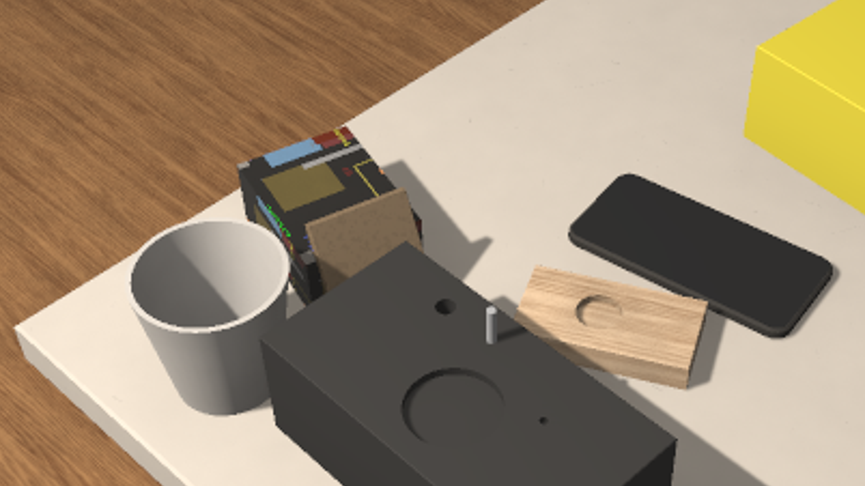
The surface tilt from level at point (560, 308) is 0°.
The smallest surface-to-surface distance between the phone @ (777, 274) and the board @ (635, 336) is 9 mm.
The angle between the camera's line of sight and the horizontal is 44°.
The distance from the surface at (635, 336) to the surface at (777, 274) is 102 mm.
